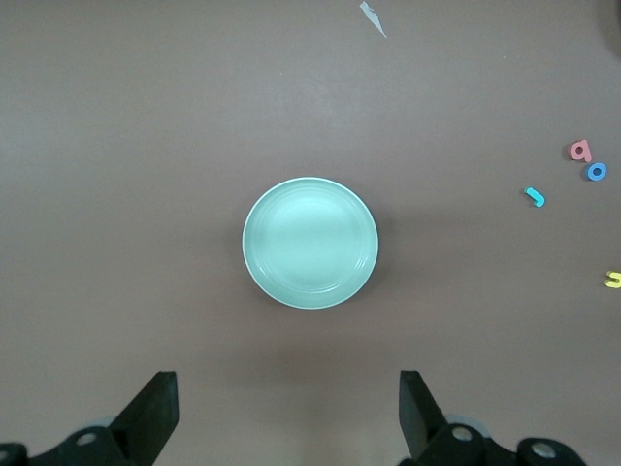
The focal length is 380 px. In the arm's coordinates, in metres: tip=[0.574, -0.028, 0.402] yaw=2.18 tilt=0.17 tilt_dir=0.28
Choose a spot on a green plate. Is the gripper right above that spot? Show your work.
Green plate: pixel (309, 242)
Where the gripper would land: (321, 210)
Offset right in the image ≈ -0.019 m
Offset up in the image ≈ -0.046 m
Image right, in the arm's axes = (cos(yaw), sin(yaw)) = (cos(2.18), sin(2.18)) = (-0.572, 0.820)
Image up, in the arm's axes = (-sin(yaw), cos(yaw)) = (-0.820, -0.572)
Move = offset right × image right + offset up × image up = -0.019 × (-0.572, 0.820) + (-0.046) × (-0.820, -0.572) = (0.049, 0.011) m
New position = tip + move = (0.574, -0.028) + (0.049, 0.011) = (0.623, -0.017) m
Distance to move = √(0.049² + 0.011²) = 0.050 m
Lined up (within 0.02 m)? 0.050 ≥ 0.02, so no
